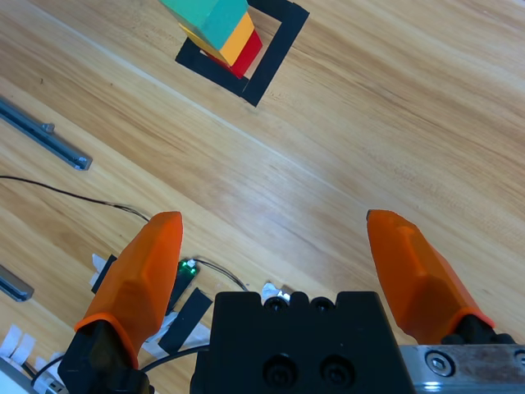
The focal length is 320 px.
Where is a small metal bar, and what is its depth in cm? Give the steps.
Position in the image: (38, 131)
Edge pixels: (37, 142), (50, 123)
Apparent size = sqrt((50 - 37)**2 + (142 - 123)**2) = 23 px
Actual size ~ 2.5 cm
Depth = focal length * actual size / apparent size = 320 * 2.5 / 23 = 34.8 cm
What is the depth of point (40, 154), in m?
0.380
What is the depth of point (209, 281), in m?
0.355
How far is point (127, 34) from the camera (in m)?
0.344
